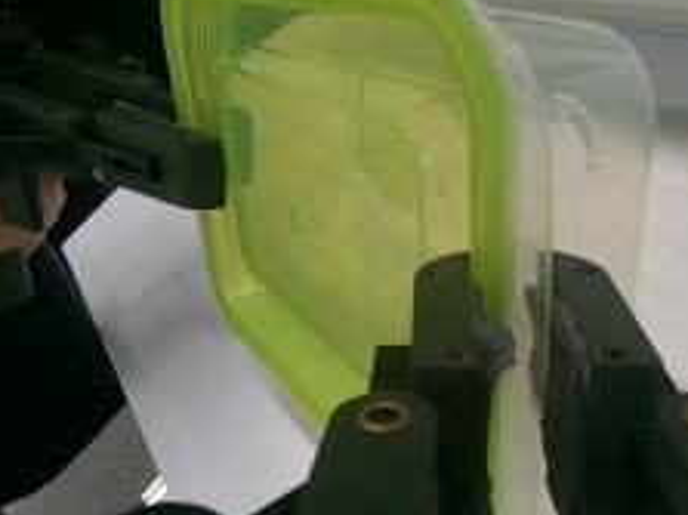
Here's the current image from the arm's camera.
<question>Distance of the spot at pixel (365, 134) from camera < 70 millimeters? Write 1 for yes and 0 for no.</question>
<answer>0</answer>
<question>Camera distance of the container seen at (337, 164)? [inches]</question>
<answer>7.3</answer>
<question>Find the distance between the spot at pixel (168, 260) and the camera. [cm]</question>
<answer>40.8</answer>
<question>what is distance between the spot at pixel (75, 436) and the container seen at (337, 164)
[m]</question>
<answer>1.319</answer>
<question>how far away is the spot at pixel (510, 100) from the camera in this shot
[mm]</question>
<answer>86</answer>
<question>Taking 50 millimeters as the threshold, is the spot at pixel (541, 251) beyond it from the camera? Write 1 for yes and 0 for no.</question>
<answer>1</answer>
